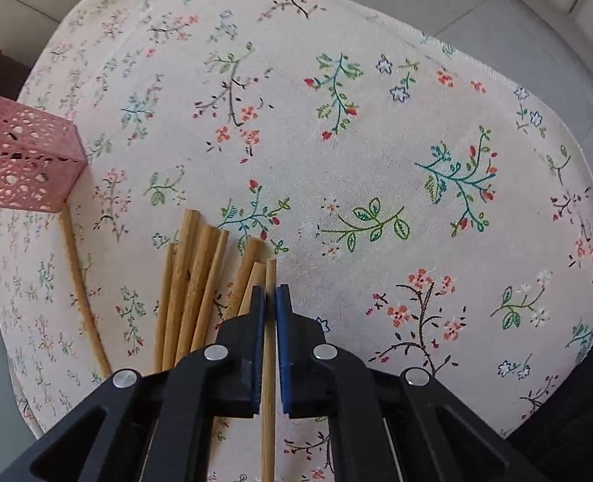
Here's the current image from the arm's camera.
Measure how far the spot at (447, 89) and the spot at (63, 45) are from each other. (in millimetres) About 431 millimetres.
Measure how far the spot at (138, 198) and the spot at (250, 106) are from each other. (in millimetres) About 100 millimetres.
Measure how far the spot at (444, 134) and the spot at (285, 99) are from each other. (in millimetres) About 89 millimetres.
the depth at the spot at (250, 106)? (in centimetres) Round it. Estimated at 16 centimetres.
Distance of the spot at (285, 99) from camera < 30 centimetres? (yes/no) Yes
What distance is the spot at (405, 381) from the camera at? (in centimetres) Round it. It's about 7 centimetres away.
